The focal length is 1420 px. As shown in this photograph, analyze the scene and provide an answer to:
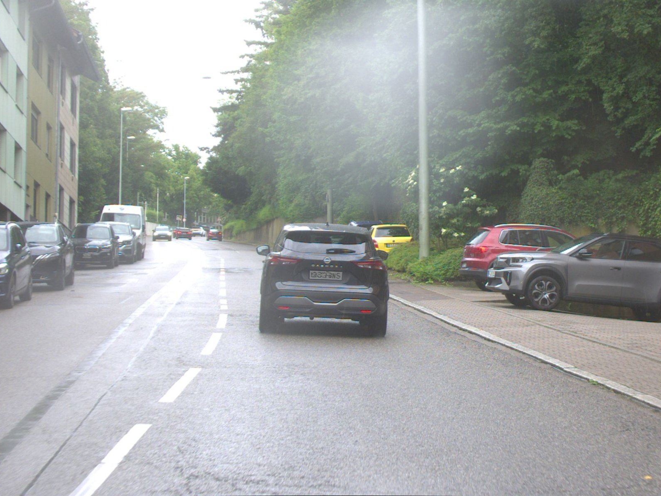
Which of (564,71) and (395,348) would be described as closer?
(395,348)

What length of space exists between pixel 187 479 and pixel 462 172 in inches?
1209

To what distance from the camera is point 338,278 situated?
1916 centimetres

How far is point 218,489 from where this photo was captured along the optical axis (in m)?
8.31

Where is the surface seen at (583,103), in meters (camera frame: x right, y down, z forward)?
(6.91, -3.90, 38.55)

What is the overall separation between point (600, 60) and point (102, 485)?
3029 cm

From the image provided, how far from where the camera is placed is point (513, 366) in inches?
633

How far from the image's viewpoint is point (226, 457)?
9326 mm

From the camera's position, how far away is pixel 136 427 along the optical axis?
10676 millimetres

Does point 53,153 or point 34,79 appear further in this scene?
point 53,153

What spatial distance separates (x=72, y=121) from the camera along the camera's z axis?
59555 mm

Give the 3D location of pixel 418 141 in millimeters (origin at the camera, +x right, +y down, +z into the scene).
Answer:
(2529, -3030, 40628)

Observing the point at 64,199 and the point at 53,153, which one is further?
the point at 64,199

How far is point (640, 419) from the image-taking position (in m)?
11.7

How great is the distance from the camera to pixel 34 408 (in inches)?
462

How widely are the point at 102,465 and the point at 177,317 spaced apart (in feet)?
45.6

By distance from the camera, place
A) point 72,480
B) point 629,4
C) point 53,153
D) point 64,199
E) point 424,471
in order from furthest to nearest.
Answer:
point 64,199 > point 53,153 > point 629,4 > point 424,471 > point 72,480

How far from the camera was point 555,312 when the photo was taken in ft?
84.0

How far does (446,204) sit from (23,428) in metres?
29.5

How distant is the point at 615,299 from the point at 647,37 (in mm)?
15375

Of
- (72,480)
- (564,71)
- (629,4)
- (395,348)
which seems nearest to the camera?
(72,480)

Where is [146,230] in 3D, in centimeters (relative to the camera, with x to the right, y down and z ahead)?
(-759, -71, 5834)

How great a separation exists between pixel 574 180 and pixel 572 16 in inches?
189
